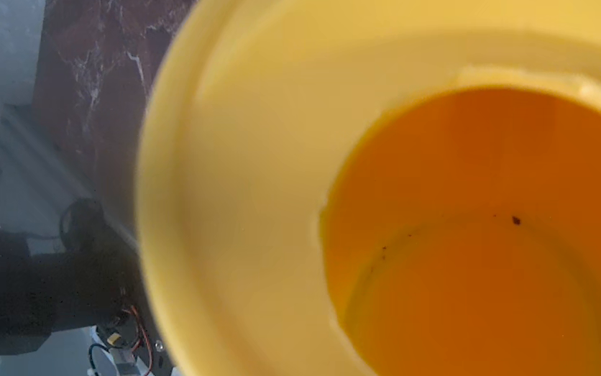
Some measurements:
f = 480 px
Q: Looking at this photo, is point (244,124) farther from the camera than point (55,115)? True or false?
A: False.
Q: Give me the depth of point (121,321). Measure in cm. No need to be exact. Leave out the unit.
A: 49
Q: Work out how far point (109,326) is from the camera's viewpoint. Measure in cm. No need to be exact. Leave out the unit.
A: 50
Q: From this vantage point, how far off is point (82,7)? Measure in cm. No need to be exact. Leave out the unit.
A: 57
Q: How far is point (109,326) to point (55,115)? Measure in cm. No need to be exact. Leave out the unit.
A: 23
Q: Nearer to camera: point (217,24), or point (8,198)?
A: point (217,24)
